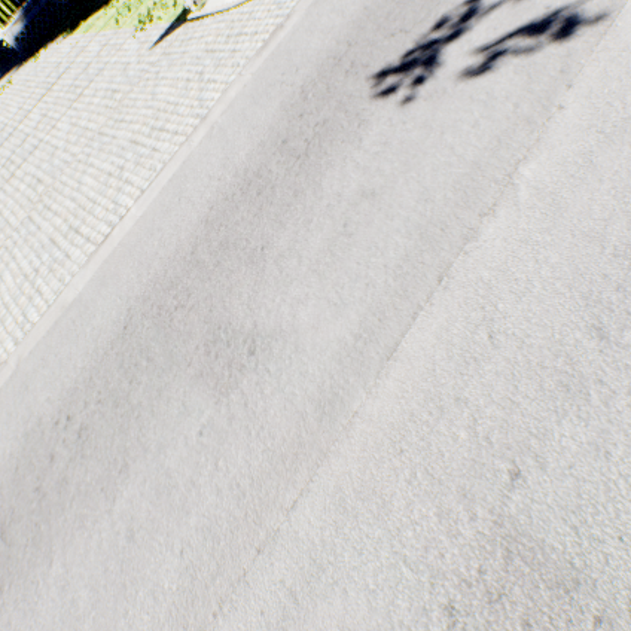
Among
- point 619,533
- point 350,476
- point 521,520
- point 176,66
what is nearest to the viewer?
point 619,533

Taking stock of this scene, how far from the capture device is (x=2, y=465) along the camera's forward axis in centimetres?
523

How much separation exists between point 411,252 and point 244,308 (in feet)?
5.39

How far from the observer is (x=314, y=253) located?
4.50m

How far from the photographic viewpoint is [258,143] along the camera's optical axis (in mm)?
5770

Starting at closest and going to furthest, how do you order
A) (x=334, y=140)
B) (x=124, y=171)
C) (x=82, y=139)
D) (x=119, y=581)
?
(x=119, y=581) < (x=334, y=140) < (x=124, y=171) < (x=82, y=139)

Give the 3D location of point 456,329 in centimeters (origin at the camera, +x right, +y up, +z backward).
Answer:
(97, -8, -356)

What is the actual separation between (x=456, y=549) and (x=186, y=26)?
33.2 ft

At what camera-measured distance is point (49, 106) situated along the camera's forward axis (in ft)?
36.9

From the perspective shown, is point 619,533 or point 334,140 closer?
point 619,533

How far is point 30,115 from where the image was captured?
11762 mm

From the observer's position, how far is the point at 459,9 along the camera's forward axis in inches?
203

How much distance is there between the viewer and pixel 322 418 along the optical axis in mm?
3720

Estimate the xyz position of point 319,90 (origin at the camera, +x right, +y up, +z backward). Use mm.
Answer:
(33, 2801, -5684)

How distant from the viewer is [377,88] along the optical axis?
5178 mm

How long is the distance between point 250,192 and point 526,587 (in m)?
4.24

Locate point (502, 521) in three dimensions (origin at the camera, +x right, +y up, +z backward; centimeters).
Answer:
(101, -112, -296)

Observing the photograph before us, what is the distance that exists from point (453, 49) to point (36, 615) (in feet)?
21.6

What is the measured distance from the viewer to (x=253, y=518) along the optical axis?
3.61m

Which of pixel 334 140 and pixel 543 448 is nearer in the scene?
pixel 543 448

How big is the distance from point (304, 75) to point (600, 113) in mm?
3560

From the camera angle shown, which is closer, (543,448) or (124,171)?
(543,448)

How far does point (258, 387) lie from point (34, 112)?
1213cm
